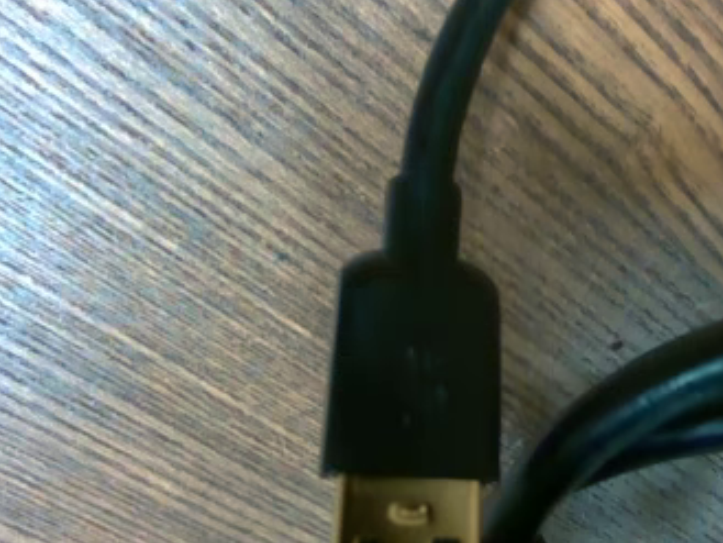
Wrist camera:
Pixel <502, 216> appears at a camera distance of 95 millimetres.
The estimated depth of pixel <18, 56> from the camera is 90 millimetres.
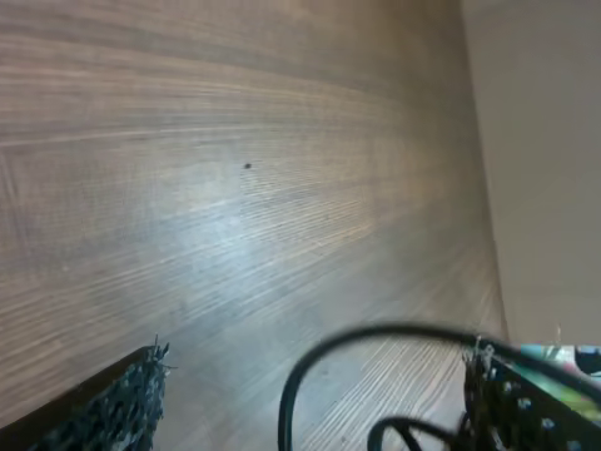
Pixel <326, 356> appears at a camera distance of 336 millimetres.
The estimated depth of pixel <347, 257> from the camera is 377 millimetres.
